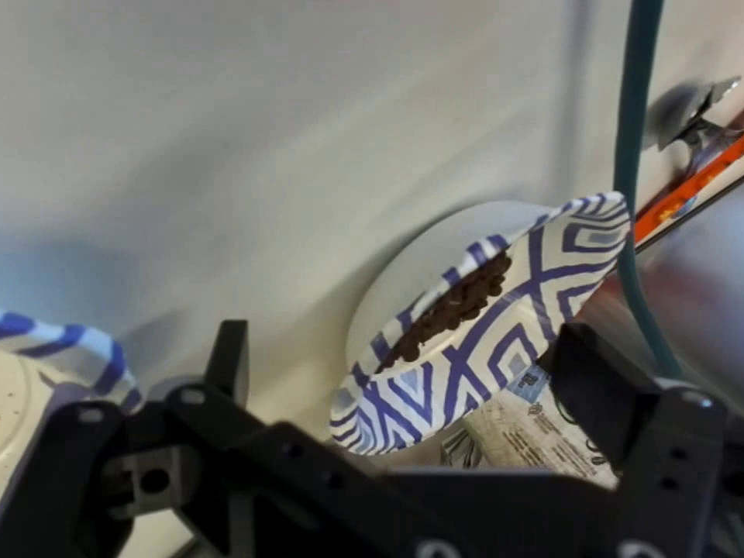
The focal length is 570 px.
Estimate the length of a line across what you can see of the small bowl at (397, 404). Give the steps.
Actual size ≈ 12.2 cm
Opposite edges: (334, 439), (573, 200)
Size in pixels = sqrt((573 - 334)^2 + (439 - 200)^2) = 338 px
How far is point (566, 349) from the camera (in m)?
0.153
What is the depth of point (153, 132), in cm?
13.2
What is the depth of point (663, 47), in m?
0.221
